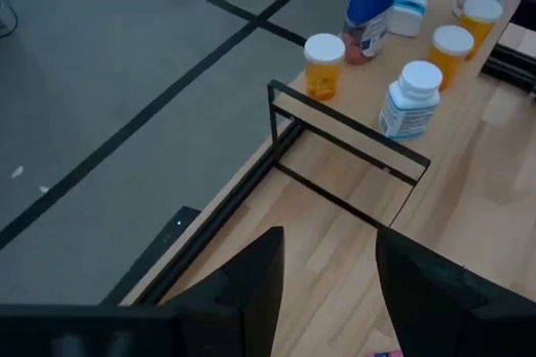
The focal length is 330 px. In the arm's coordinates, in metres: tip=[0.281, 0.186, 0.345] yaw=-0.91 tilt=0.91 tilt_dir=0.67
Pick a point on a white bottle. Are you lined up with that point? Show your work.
White bottle: pixel (411, 104)
Going straight down, the gripper lands at: (315, 354)
Offset right in the image ~ 0.095 m
Offset up in the image ~ 0.209 m
Image right, in the arm's axes = (cos(yaw), sin(yaw)) = (cos(-0.91), sin(-0.91)) = (0.614, -0.790)
Image up, in the arm's axes = (-sin(yaw), cos(yaw)) = (0.790, 0.614)
Move = offset right * image right + offset up * image up = 0.095 * (0.614, -0.790) + 0.209 * (0.790, 0.614) = (0.223, 0.053) m
Target = tip + move = (0.281, 0.186) + (0.223, 0.053) = (0.504, 0.239) m
Distance to move = sqrt(0.223**2 + 0.053**2) = 0.229 m
Lined up (within 0.02 m)? 0.229 >= 0.02, so no
